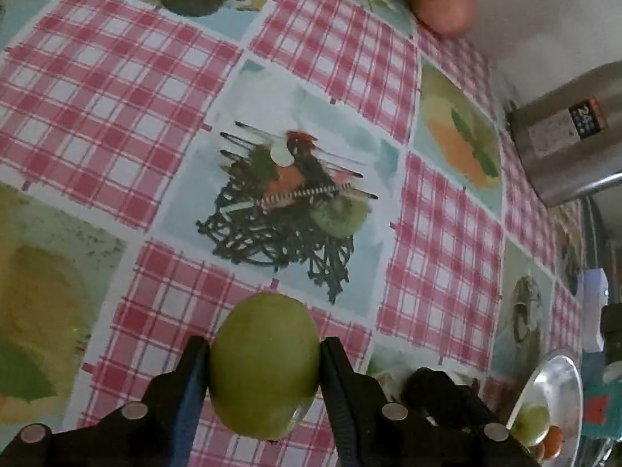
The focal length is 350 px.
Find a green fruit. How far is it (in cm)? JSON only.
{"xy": [264, 354], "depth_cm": 10.4}
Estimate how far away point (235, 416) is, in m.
0.103
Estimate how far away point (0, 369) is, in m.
0.111
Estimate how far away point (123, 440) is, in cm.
6.4
